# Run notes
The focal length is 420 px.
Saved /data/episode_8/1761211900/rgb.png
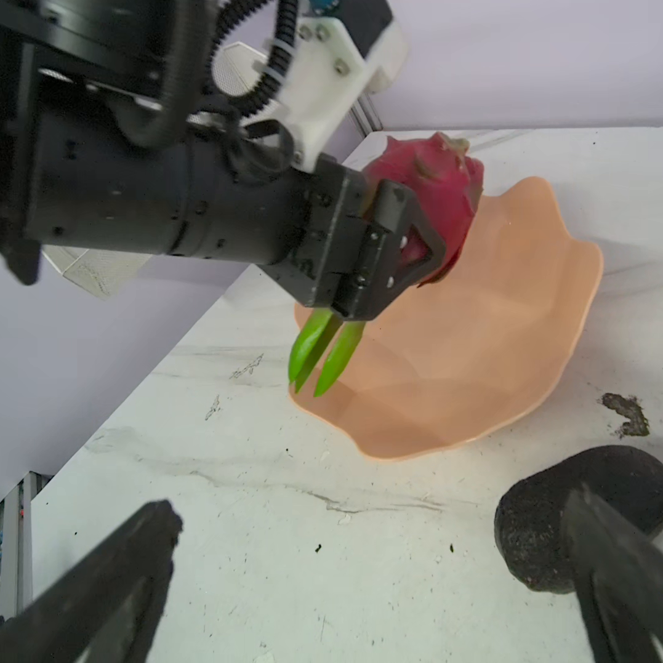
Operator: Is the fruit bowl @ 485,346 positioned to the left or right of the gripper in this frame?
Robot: Right, that's it.
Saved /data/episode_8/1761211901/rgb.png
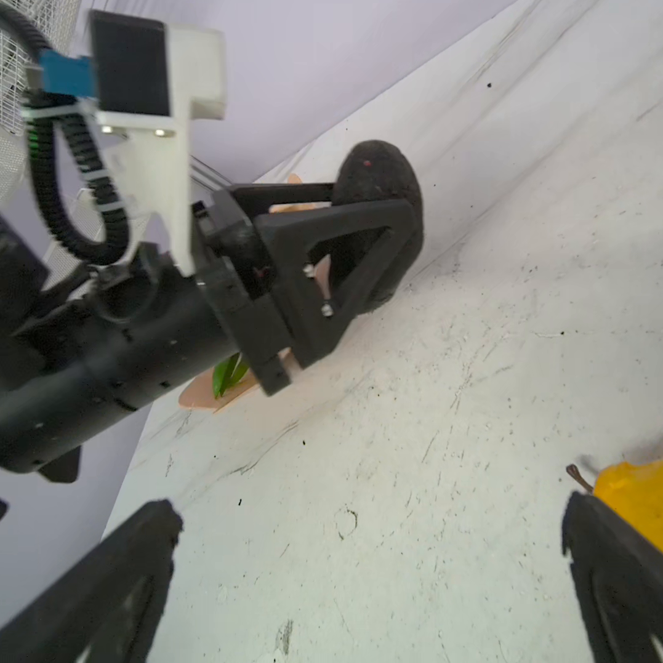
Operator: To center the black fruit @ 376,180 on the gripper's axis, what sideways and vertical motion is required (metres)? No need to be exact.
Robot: Shift 0.00 m to the right and 0.04 m up.
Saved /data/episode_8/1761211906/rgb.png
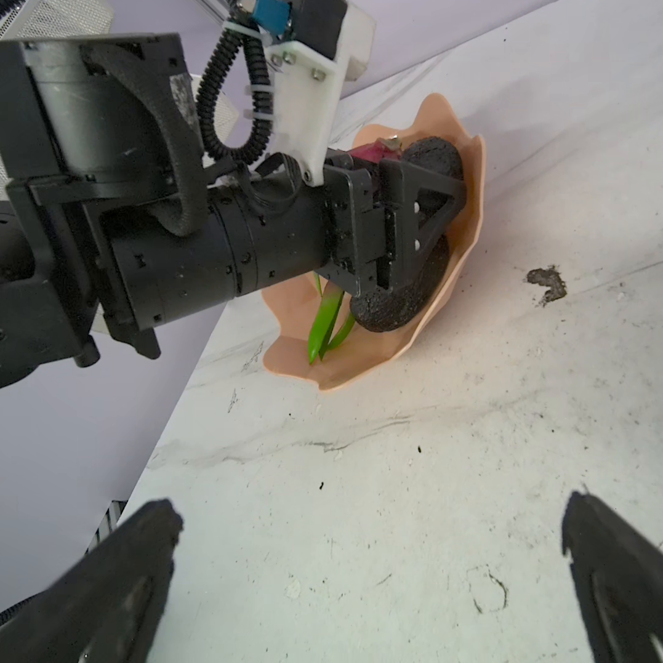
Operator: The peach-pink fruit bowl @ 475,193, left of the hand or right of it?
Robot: Going by the photo, right.
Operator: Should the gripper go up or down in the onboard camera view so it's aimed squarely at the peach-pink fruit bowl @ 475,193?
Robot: The answer is up.
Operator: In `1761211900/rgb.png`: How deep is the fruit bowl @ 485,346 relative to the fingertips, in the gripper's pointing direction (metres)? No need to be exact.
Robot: 0.22 m ahead.
